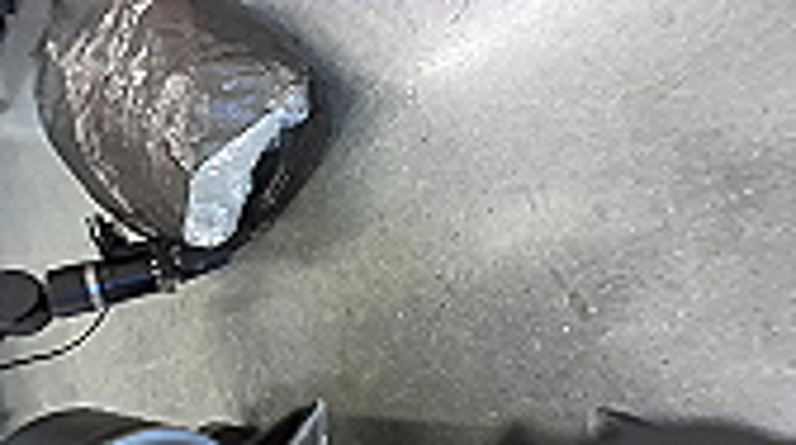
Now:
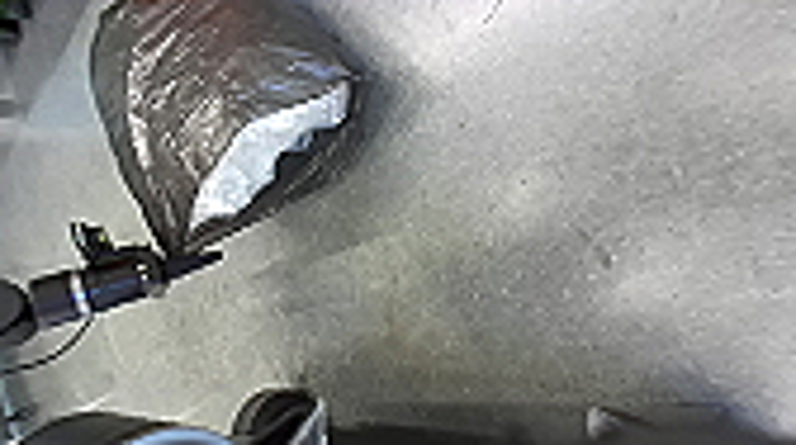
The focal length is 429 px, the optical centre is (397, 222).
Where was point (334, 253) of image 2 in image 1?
[287, 277]
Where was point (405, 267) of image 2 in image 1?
[360, 299]
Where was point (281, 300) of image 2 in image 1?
[234, 324]
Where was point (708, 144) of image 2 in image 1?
[709, 175]
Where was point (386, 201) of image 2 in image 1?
[342, 222]
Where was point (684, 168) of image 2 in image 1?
[679, 203]
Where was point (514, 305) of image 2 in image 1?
[477, 354]
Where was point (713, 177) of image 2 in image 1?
[714, 216]
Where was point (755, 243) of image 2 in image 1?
[766, 303]
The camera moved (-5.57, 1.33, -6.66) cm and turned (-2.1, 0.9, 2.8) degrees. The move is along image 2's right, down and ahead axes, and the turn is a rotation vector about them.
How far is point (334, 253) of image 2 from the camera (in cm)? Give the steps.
In image 1: (287, 277)
Lens distortion: small
Without the rotation = (287, 277) rotated by (2.1, -0.9, -2.8) degrees = (283, 267)
Parallax in x = 283 − 334 = -51 px
Pixels from centre = 283 − 397 = -114 px
Depth = (focal length × move right − pixels from centre × move ahead) / parallax = (429 × (-5.57) − (-114) × (-6.66)) / (-51) = (-2389.53 − 759.24) / (-51) = -3148.77 / (-51) = 61.7 cm
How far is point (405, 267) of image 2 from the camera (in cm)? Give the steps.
In image 1: (360, 299)
Lens distortion: small
Without the rotation = (360, 299) rotated by (2.1, -0.9, -2.8) degrees = (357, 285)
Parallax in x = 357 − 405 = -48 px
Pixels from centre = 357 − 397 = -40 px
Depth = (focal length × move right − pixels from centre × move ahead) / parallax = (429 × (-5.57) − (-40) × (-6.66)) / (-48) = (-2389.53 − 266.4) / (-48) = -2655.93 / (-48) = 55.3 cm
